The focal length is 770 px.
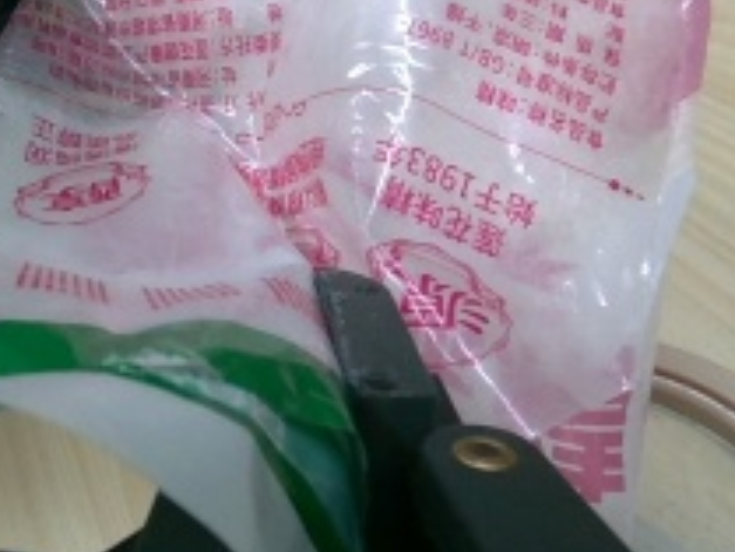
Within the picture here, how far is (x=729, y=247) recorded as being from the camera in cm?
26.6

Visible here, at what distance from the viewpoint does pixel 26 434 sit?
0.879 ft

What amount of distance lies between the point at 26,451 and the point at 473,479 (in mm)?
239

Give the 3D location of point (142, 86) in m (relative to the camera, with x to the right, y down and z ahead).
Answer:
(-0.043, -0.036, 0.142)

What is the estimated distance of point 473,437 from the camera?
0.256 ft

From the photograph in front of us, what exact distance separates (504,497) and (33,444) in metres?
0.241

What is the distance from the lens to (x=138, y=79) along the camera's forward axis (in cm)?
14.2

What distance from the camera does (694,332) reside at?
0.819ft

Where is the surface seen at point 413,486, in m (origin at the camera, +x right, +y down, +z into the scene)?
(0.004, 0.021, 0.076)

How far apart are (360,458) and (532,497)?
18 millimetres

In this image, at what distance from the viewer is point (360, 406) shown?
0.262 ft

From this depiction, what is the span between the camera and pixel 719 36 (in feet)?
1.067

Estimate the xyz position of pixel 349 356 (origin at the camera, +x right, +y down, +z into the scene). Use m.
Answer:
(-0.002, 0.009, 0.086)

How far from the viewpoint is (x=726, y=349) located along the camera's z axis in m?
0.245

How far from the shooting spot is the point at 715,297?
0.840 ft
